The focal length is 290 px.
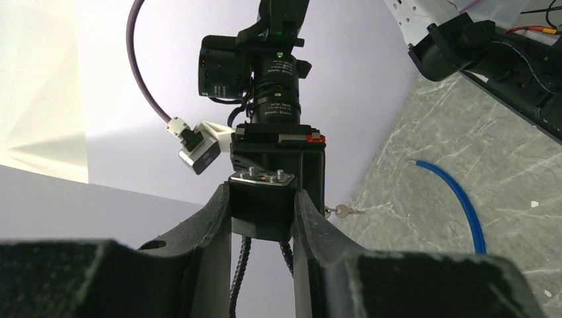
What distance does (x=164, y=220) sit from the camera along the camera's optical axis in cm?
95.5

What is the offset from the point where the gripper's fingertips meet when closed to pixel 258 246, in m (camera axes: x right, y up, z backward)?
(-0.067, -0.271, -0.818)

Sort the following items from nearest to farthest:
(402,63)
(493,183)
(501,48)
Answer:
1. (501,48)
2. (493,183)
3. (402,63)

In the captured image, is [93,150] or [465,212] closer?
[465,212]

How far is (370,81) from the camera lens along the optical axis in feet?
2.484

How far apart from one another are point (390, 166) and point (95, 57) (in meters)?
0.818

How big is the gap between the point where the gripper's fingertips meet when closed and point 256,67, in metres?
0.241

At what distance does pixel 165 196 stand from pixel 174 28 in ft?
1.922

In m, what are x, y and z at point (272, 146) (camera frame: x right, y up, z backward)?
(-0.009, 0.015, -0.307)

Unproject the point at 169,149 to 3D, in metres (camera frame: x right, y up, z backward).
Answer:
(-0.348, 0.036, -0.902)

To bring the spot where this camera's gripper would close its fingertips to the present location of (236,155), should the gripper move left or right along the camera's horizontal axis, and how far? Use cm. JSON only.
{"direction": "left", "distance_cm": 3.9}

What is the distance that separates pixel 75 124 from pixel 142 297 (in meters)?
1.052

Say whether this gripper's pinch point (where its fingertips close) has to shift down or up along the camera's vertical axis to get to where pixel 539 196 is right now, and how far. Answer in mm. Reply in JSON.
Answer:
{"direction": "down", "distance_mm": 28}

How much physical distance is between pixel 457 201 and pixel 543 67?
23.1 cm

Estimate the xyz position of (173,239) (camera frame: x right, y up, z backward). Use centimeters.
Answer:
(-3.0, -2.2, -8.0)

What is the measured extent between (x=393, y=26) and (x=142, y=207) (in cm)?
93.2

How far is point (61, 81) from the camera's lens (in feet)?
2.614

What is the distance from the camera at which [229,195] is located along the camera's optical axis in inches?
5.37

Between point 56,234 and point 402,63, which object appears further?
point 56,234

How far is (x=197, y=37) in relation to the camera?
694 mm

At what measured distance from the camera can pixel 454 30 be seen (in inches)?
15.47

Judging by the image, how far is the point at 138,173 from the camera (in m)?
0.964

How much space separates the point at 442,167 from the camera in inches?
21.64

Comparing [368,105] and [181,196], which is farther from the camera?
[181,196]

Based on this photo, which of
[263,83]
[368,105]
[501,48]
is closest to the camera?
[263,83]

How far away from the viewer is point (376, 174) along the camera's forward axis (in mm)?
806

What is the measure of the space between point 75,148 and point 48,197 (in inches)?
7.01
